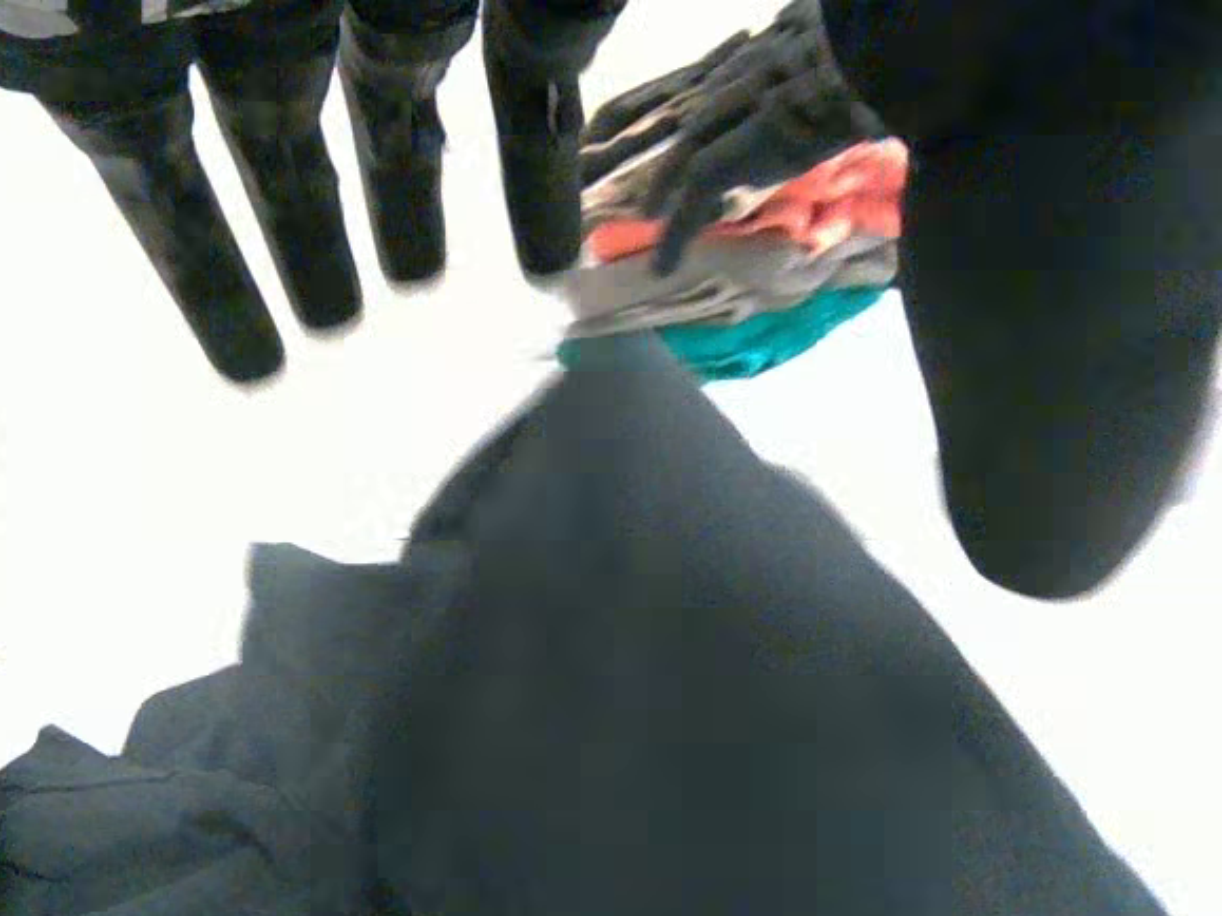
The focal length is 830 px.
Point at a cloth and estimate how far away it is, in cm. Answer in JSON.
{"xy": [731, 279], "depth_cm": 54.7}
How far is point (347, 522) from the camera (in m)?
0.589
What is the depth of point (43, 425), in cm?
60.2
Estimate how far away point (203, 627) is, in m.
0.486
